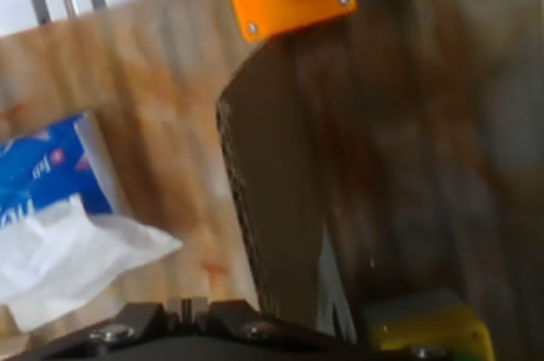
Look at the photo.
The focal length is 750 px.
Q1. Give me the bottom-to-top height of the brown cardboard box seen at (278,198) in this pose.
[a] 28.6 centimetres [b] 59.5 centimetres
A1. a

